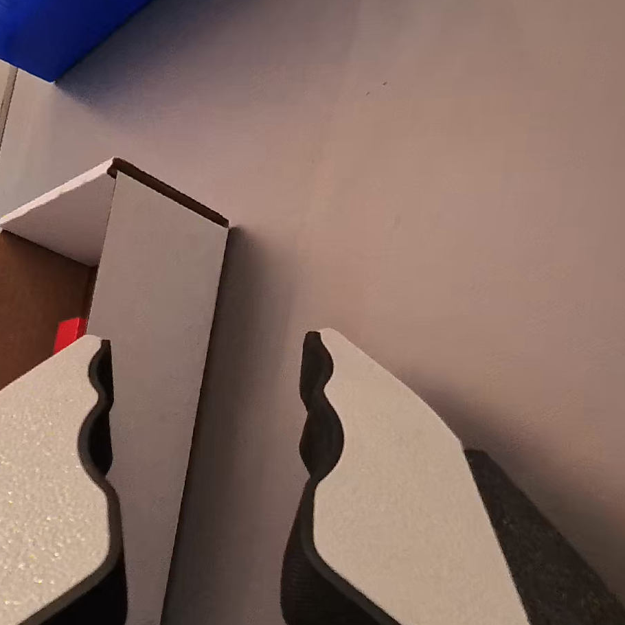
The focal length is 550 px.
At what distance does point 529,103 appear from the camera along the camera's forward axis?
6.11 inches

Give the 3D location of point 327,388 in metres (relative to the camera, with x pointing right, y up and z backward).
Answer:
(0.001, -0.016, -0.107)

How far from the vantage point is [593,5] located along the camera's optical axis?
0.504ft

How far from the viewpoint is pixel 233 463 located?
7.01 inches

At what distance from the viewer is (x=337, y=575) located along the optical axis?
0.224 ft

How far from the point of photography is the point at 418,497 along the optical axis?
0.08m

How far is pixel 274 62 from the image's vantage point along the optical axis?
231 millimetres

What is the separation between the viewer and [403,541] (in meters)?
0.08

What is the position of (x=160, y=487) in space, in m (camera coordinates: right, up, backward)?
(-0.053, -0.061, -0.178)

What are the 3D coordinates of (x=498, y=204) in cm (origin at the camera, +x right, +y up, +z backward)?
(4.3, 2.4, -15.1)

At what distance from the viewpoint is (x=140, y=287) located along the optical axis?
179 millimetres

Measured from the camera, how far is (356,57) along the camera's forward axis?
7.92 inches
